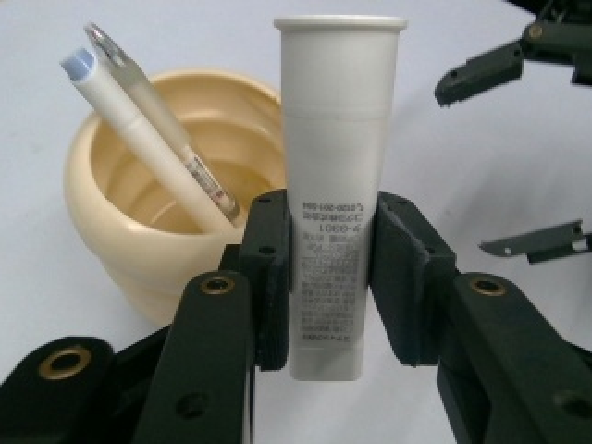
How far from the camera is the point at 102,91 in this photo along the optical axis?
0.138 metres

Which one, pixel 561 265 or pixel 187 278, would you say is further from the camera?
pixel 561 265

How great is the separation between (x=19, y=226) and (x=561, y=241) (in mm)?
282

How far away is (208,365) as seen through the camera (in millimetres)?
56

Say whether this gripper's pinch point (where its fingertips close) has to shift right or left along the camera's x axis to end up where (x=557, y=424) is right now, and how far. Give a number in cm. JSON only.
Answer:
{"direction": "right", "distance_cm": 1.8}

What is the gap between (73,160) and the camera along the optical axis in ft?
0.480

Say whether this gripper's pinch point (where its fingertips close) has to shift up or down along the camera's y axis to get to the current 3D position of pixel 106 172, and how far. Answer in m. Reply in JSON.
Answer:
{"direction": "up", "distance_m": 0.025}

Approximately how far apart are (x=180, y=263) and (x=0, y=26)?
0.303 meters

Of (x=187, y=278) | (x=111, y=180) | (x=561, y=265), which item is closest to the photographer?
(x=187, y=278)

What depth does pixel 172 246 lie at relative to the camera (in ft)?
0.434

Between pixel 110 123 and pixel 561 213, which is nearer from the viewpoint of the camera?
pixel 110 123

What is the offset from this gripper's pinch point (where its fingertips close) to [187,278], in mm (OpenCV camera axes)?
(-48, 12, 22)

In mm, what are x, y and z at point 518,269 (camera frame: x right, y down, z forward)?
(146, 31, 259)

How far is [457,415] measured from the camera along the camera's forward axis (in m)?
0.068

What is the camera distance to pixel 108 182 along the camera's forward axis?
0.157 meters

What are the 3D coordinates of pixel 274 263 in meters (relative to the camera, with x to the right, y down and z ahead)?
(-0.004, 0.008, 0.079)

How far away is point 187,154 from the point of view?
16.4cm

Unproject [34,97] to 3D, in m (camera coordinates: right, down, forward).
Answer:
(-0.182, -0.087, 0.277)

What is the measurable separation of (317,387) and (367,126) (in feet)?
0.536

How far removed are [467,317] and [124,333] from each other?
0.620 ft

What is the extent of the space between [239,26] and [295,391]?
0.295 metres

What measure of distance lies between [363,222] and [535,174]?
0.272 m

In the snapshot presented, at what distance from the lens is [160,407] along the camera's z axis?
4.8 centimetres

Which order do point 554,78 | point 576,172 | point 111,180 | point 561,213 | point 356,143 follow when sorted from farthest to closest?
1. point 554,78
2. point 576,172
3. point 561,213
4. point 111,180
5. point 356,143

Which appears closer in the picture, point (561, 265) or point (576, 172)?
point (561, 265)

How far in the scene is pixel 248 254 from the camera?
8.0cm

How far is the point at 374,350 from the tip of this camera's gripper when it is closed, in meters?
0.130
